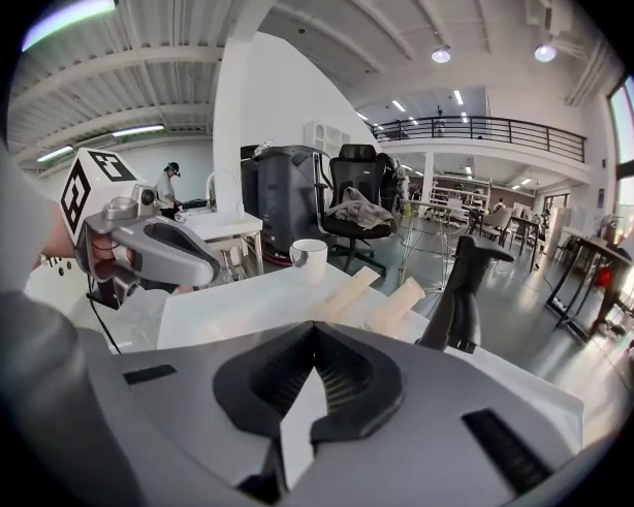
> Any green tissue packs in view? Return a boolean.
False
> Where in the image can you see the cup?
(x=308, y=260)
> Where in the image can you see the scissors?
I can't spot any scissors.
